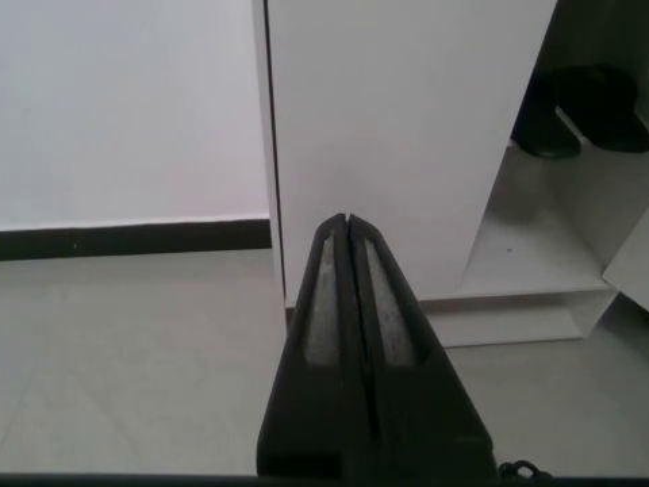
How far does the floor at [81, 365] lie from the point of view of this shot? Round it.
24 inches
Point [183, 444] or point [390, 34]: which one is nearer the camera?
point [390, 34]
Estimate how far point [183, 444] lies from the floor at [81, 365] in the physical scene. Round it.
8 inches
Quick one: depth of point [426, 276]? Round it.
21 inches
Which one is deeper in the image, point [42, 142] or point [634, 145]?
point [42, 142]
